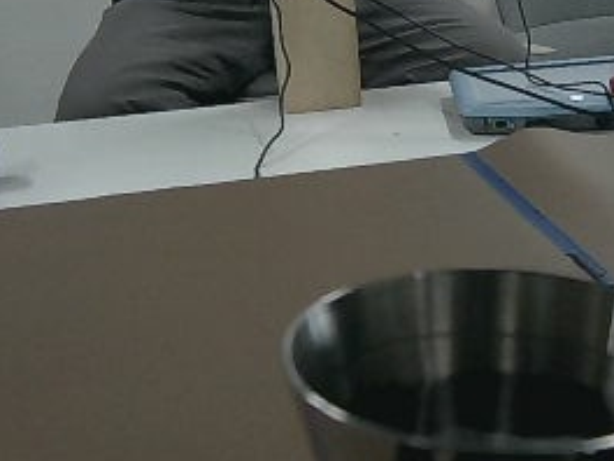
* **point (233, 8) range from camera:** 159 cm
* **point (259, 373) depth (from camera):** 45 cm
* **more distant of point (238, 173) / point (212, 287):** Point (238, 173)
* **measured distance point (345, 138) to point (233, 8):** 49 cm
* **point (256, 50) observed depth:** 160 cm
* **point (603, 98) depth:** 112 cm
* **depth to point (345, 138):** 119 cm
